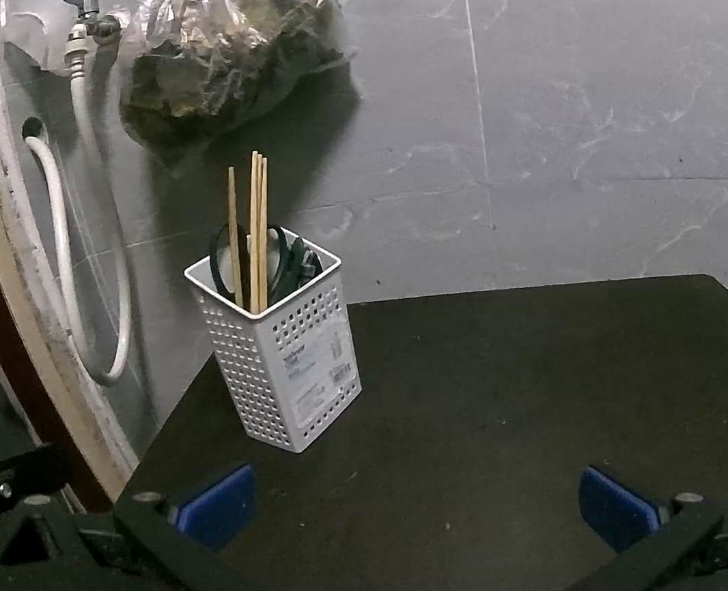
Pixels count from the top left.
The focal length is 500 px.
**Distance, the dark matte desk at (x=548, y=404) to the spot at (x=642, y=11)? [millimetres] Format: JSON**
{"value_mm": 499}

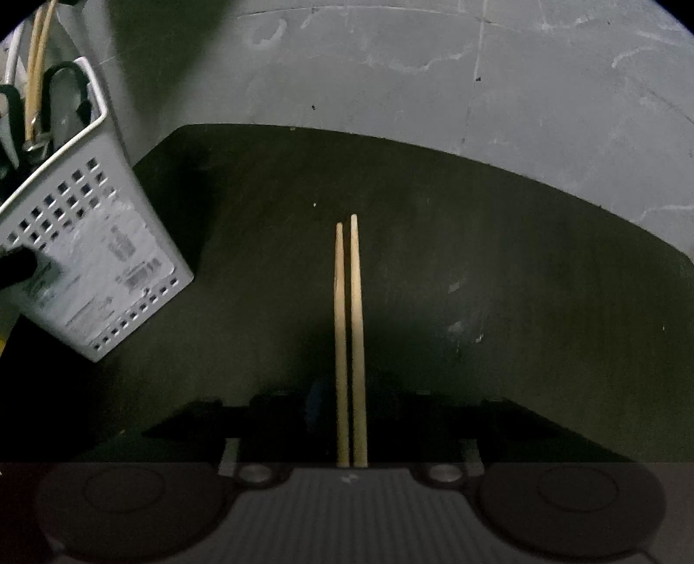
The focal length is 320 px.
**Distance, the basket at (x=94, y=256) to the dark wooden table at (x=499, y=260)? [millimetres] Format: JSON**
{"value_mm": 264}

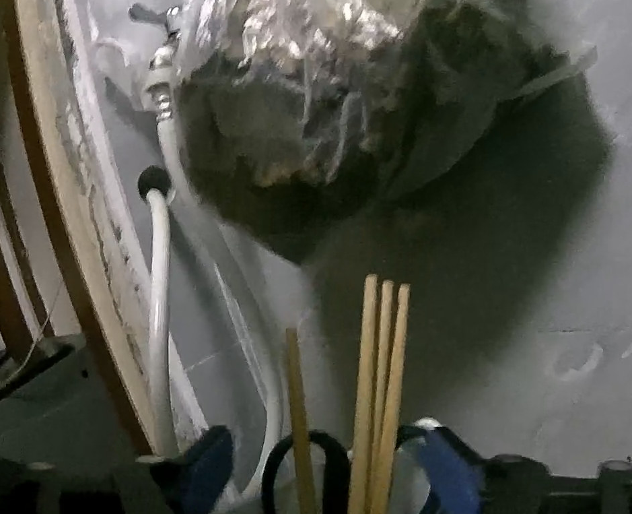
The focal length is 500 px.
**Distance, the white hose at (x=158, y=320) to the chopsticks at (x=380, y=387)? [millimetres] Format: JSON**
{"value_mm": 295}

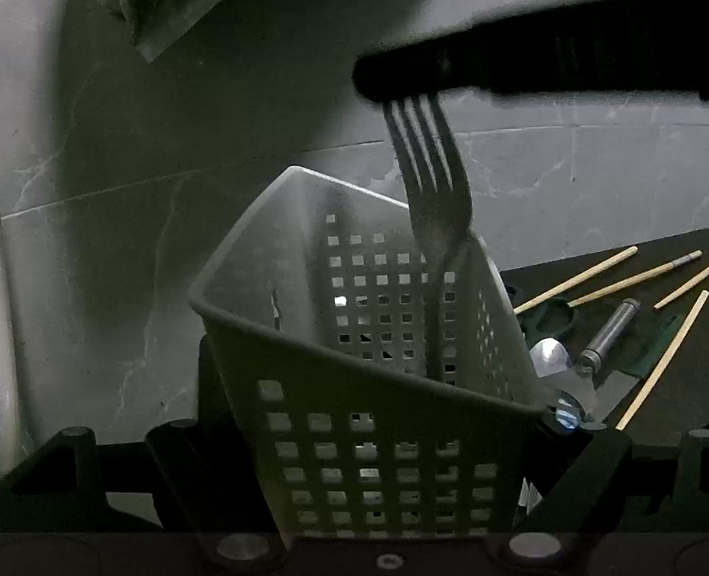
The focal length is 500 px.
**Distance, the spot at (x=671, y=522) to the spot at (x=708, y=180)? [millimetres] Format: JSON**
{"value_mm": 634}

